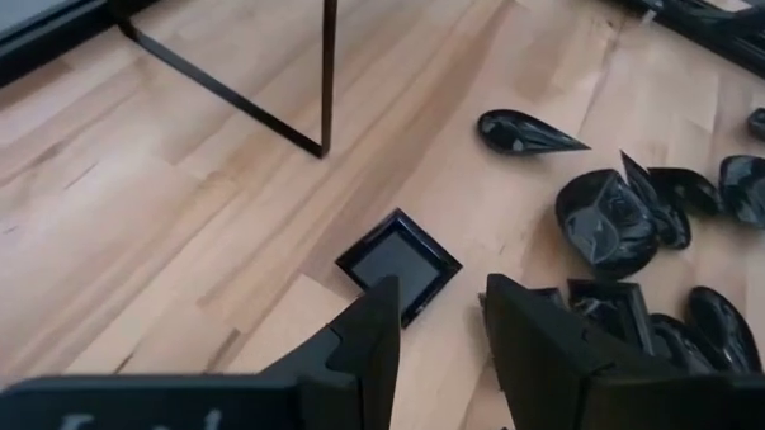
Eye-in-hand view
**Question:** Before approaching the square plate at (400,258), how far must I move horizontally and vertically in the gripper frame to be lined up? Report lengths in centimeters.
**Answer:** 1.7 left / 6.3 down

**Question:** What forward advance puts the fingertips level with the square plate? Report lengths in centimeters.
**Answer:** 16.1

